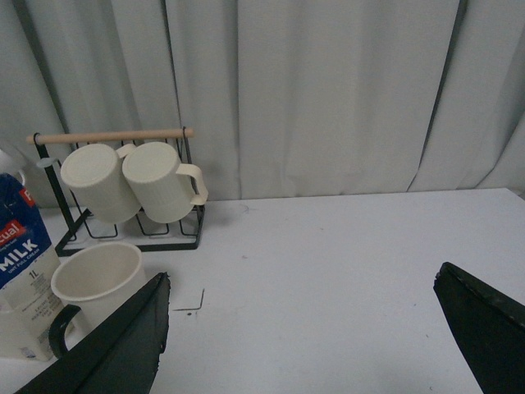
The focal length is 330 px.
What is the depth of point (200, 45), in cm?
47.4
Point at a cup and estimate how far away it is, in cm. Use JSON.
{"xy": [156, 174], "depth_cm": 42.1}
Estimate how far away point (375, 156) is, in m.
0.603
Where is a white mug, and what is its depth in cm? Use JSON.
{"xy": [101, 275], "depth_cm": 40.4}
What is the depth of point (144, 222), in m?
0.551
